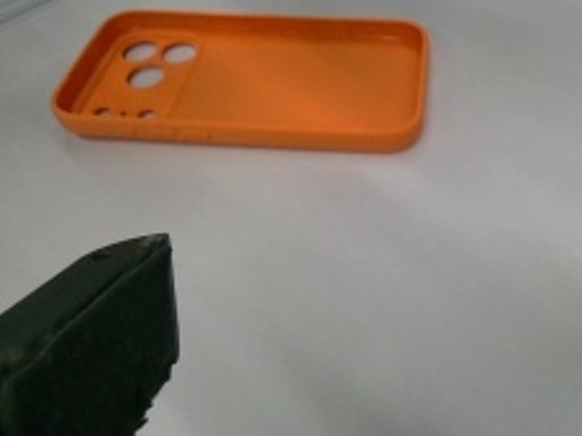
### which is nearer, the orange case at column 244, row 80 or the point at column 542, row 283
The point at column 542, row 283 is nearer.

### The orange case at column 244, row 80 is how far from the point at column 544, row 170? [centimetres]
Somewhere around 13.5 centimetres.

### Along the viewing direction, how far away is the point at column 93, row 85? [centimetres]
26.5 centimetres, roughly.

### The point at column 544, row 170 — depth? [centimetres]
About 19.7 centimetres from the camera.

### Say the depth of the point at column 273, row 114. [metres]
0.238 metres from the camera.

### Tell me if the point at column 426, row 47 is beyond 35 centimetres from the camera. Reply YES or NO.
NO

